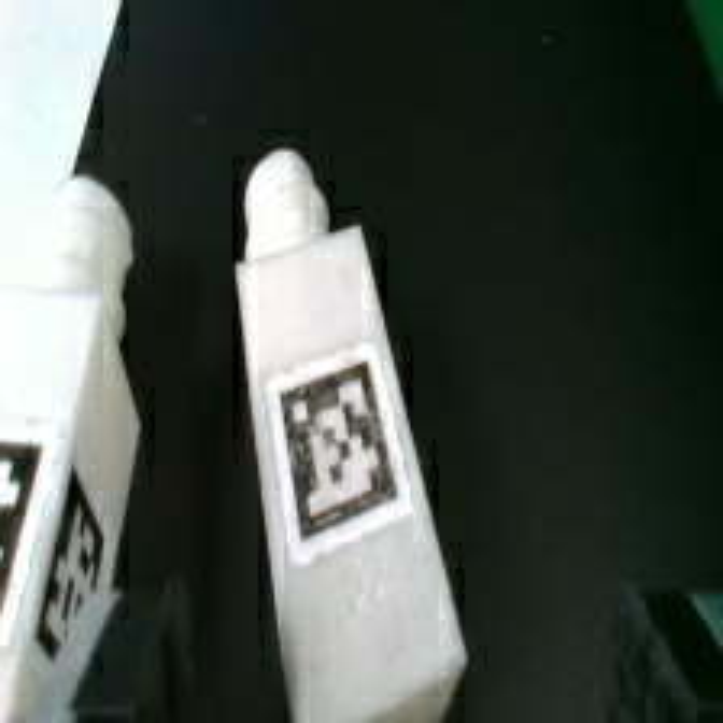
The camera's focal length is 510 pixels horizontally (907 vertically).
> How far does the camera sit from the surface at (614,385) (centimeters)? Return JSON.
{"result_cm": 15.2}
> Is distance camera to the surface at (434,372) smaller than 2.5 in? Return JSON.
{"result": false}
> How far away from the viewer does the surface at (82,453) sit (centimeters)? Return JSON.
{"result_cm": 10.5}
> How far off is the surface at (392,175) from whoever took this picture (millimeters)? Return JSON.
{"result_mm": 175}
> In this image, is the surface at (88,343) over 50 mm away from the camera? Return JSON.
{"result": true}
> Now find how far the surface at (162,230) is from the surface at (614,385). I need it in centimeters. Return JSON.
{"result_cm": 13.9}
